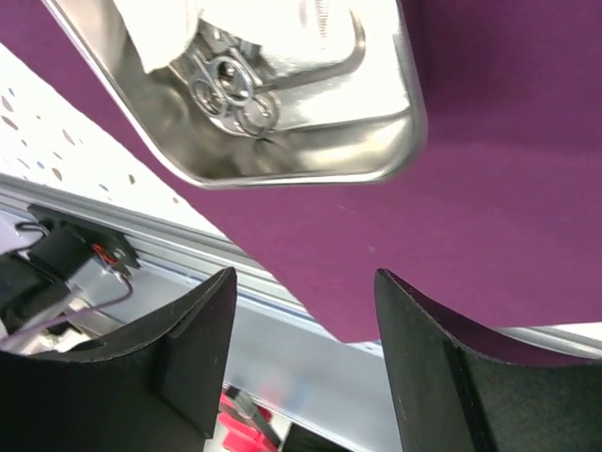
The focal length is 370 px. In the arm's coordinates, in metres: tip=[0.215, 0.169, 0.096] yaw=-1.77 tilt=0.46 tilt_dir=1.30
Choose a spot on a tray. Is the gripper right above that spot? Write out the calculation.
Tray: pixel (310, 160)
Going straight down, the gripper lands at: (377, 156)
Error right in the image ≈ -0.042 m
Error up in the image ≈ -0.017 m
Image right, in the arm's axes = (cos(yaw), sin(yaw)) = (cos(-1.77), sin(-1.77)) = (-0.198, -0.980)
Image up, in the arm's axes = (-sin(yaw), cos(yaw)) = (0.980, -0.198)
Move = error right × image right + error up × image up = -0.042 × (-0.198, -0.980) + (-0.017) × (0.980, -0.198) = (-0.008, 0.045) m
Target = tip + move = (0.215, 0.169) + (-0.008, 0.045) = (0.207, 0.214) m
Length of the move = √((-0.008)² + 0.045²) = 0.046 m
Lined up (within 0.02 m)? 0.046 ≥ 0.02, so no
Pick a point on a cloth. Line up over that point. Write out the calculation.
Cloth: pixel (489, 208)
Going straight down, the gripper lands at: (377, 156)
Error right in the image ≈ 0.063 m
Error up in the image ≈ -0.013 m
Image right, in the arm's axes = (cos(yaw), sin(yaw)) = (cos(-1.77), sin(-1.77)) = (-0.198, -0.980)
Image up, in the arm's axes = (-sin(yaw), cos(yaw)) = (0.980, -0.198)
Move = error right × image right + error up × image up = 0.063 × (-0.198, -0.980) + (-0.013) × (0.980, -0.198) = (-0.025, -0.059) m
Target = tip + move = (0.215, 0.169) + (-0.025, -0.059) = (0.190, 0.110) m
Length of the move = √((-0.025)² + (-0.059)²) = 0.064 m
Lined up before the move (within 0.02 m)? 0.064 ≥ 0.02, so no
